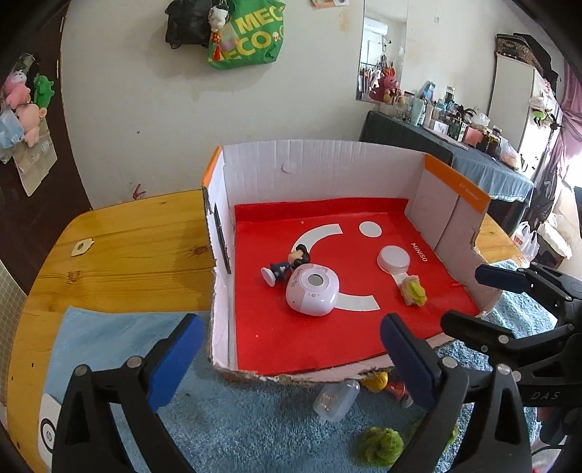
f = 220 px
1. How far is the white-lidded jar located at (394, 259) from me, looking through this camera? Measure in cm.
Its depth is about 23.6 centimetres.
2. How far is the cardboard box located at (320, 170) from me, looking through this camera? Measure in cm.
Its depth is about 26.4 centimetres.
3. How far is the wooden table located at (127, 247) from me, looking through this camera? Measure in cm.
Its depth is about 26.1 centimetres.
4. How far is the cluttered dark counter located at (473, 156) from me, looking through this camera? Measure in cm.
Its depth is about 69.3 centimetres.
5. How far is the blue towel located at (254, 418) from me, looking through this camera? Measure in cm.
Its depth is about 13.1 centimetres.
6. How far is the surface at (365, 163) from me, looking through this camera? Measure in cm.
Its depth is about 26.5 centimetres.
